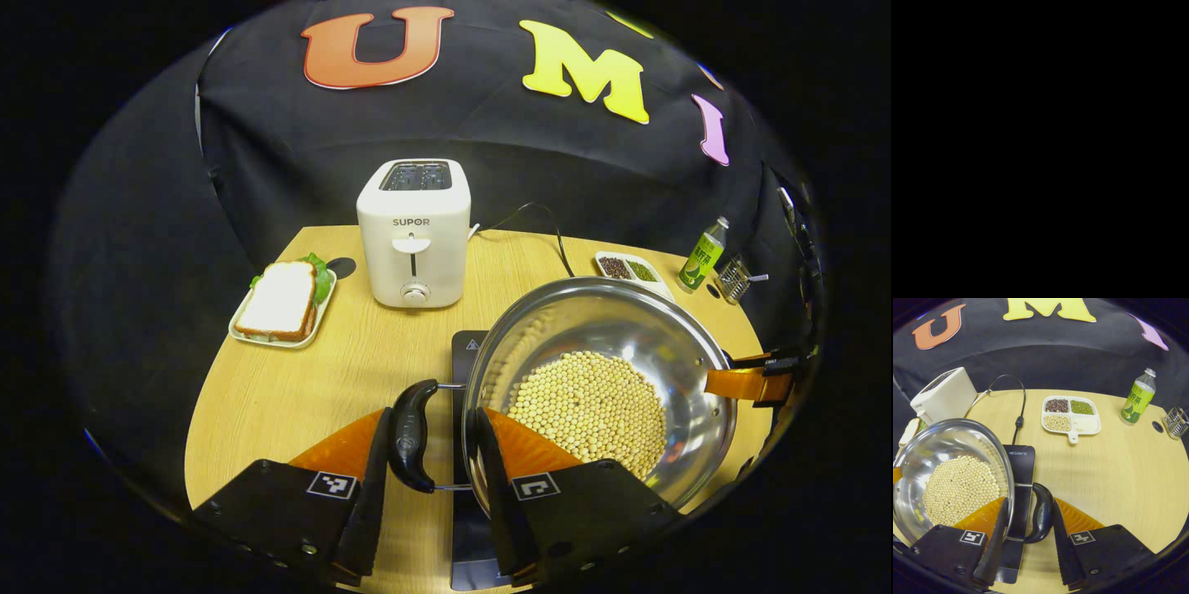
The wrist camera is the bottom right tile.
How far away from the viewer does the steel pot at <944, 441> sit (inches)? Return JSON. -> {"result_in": 8}
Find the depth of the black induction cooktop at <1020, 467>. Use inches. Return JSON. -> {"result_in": 9}
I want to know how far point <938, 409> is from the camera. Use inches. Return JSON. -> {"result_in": 10}
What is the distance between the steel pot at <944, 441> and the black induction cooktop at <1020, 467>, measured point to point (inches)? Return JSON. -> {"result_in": 6}
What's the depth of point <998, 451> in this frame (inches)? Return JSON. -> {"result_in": 7}
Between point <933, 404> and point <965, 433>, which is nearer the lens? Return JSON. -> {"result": "point <965, 433>"}
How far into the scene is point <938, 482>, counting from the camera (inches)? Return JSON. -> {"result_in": 8}
